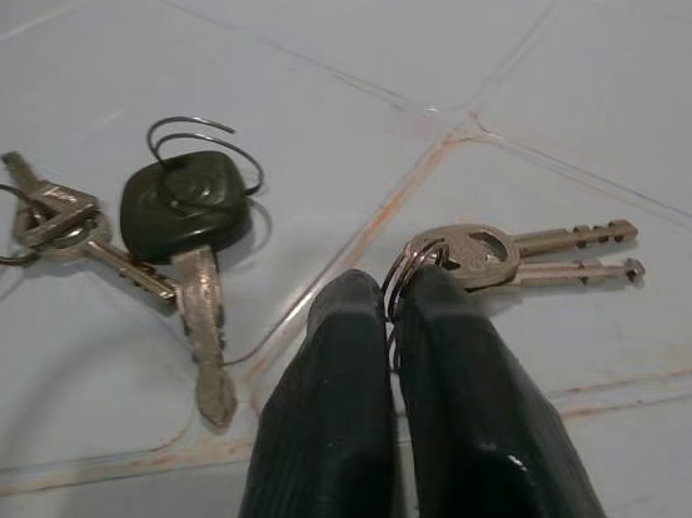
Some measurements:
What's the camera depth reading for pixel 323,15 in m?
0.233
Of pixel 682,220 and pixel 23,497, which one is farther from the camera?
pixel 682,220
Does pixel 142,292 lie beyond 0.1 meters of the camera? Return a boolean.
true
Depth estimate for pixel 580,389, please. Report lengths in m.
0.102
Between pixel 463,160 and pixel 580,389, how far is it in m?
0.076
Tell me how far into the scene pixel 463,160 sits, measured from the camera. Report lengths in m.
0.152
